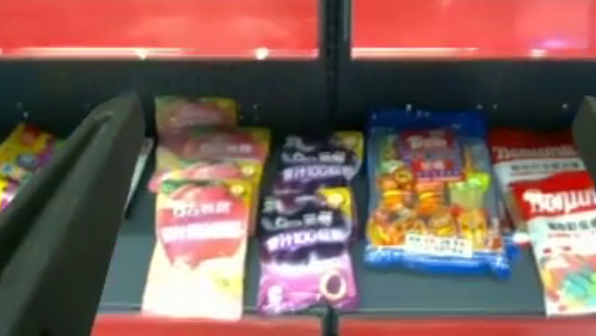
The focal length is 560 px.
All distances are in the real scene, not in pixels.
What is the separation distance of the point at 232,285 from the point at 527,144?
422 mm

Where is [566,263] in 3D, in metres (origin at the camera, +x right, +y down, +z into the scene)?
(0.297, 0.106, 0.618)

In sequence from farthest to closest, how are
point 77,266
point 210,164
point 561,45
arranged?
1. point 210,164
2. point 561,45
3. point 77,266

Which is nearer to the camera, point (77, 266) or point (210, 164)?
point (77, 266)

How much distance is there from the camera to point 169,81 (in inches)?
29.66

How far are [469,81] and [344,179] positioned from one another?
0.698ft

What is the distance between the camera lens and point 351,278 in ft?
2.04

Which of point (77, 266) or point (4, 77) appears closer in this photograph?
point (77, 266)

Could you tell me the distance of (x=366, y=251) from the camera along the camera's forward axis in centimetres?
63.2

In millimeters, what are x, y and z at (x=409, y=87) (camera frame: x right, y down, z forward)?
(148, -105, 739)

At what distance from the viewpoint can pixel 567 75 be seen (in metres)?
0.73

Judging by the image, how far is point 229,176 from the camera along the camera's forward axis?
69.8cm

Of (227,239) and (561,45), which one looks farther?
(227,239)

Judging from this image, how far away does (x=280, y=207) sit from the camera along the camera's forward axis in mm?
690

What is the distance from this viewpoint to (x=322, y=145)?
0.74 metres

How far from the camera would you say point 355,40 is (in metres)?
0.31

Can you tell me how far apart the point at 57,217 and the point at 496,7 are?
0.877 feet

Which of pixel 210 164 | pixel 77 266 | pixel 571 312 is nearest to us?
pixel 77 266

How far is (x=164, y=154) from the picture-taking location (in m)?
0.76

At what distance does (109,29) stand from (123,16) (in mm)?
11

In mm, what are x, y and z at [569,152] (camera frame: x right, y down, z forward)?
(352, -19, 715)

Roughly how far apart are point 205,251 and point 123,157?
21.35 inches

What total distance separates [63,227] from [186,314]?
55.5 cm
